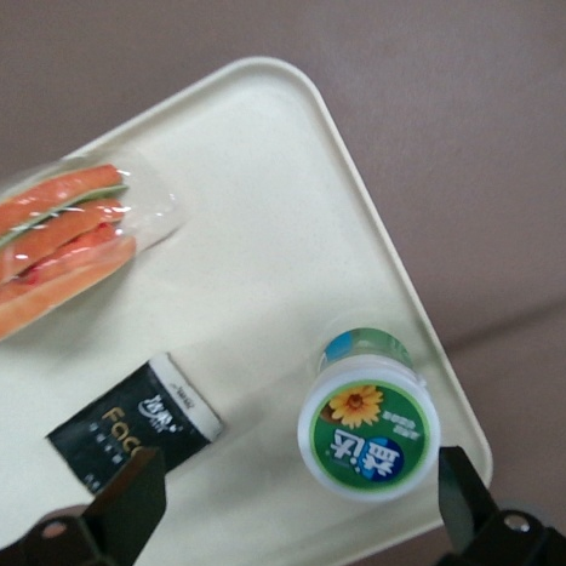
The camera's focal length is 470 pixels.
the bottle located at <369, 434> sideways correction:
0.9 in to the right
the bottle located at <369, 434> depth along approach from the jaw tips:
0.9 in
